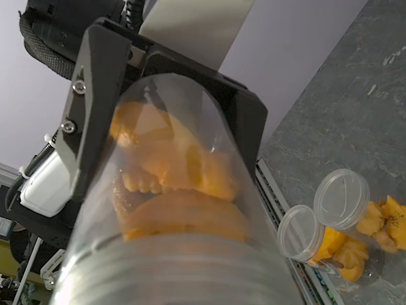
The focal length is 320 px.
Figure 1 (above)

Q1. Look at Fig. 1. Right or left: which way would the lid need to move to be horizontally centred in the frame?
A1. Left.

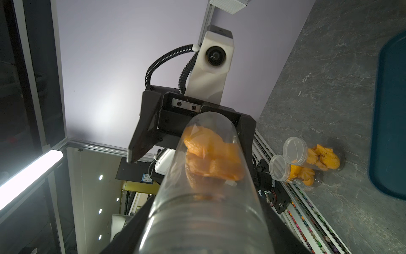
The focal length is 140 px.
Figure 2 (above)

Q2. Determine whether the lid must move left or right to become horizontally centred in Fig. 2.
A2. Left.

